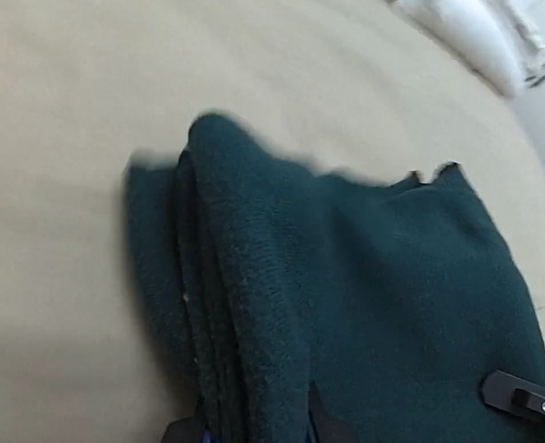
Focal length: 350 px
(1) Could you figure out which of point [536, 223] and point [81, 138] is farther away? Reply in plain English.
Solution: Point [536, 223], I'd say.
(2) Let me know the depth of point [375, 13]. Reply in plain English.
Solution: I'd estimate 76.2 cm.
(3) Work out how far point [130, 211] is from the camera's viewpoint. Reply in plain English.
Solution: Its depth is about 15.5 cm.
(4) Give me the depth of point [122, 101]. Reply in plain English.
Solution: Roughly 19.2 cm from the viewpoint.
